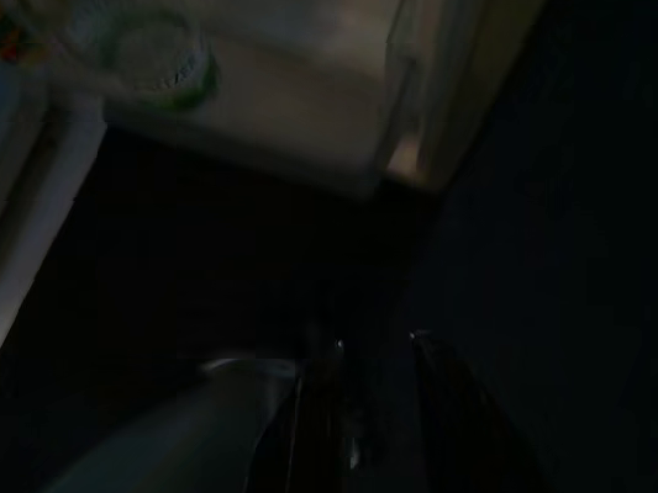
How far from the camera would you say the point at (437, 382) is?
3.4 in
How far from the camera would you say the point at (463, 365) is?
3.6 in
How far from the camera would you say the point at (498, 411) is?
3.2 in
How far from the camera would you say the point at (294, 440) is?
3.0 in
